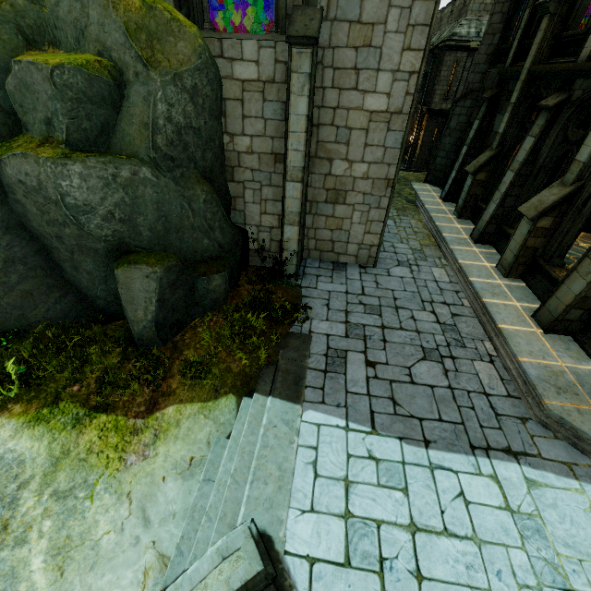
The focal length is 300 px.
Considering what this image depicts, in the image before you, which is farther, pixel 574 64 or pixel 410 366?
pixel 574 64

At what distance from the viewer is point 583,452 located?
5301mm

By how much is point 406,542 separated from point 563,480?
3028 millimetres

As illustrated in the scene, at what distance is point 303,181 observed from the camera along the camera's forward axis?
7.89 meters

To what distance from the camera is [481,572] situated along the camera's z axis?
394cm

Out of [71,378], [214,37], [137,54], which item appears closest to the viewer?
[137,54]

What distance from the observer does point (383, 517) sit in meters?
4.39

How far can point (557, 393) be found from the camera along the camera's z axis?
5973 millimetres

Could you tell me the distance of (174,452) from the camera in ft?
18.3

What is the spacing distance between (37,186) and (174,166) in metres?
2.37

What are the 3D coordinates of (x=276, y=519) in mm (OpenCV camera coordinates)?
(-276, 3259, 4301)

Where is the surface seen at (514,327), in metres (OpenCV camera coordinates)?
(5.62, 0.82, 7.57)

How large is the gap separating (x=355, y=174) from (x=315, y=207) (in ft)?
5.06

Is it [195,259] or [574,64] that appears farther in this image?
[574,64]

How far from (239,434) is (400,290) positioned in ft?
20.6

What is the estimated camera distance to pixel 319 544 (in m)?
4.10

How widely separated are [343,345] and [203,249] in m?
4.11

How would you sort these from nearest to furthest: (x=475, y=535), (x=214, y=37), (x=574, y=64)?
(x=475, y=535) < (x=214, y=37) < (x=574, y=64)

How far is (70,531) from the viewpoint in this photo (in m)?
4.68

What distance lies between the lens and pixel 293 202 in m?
8.22

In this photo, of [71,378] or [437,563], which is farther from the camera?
[71,378]

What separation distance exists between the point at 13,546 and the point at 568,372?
10608 mm

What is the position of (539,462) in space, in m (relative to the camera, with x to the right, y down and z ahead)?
(4.26, 2.90, 5.15)
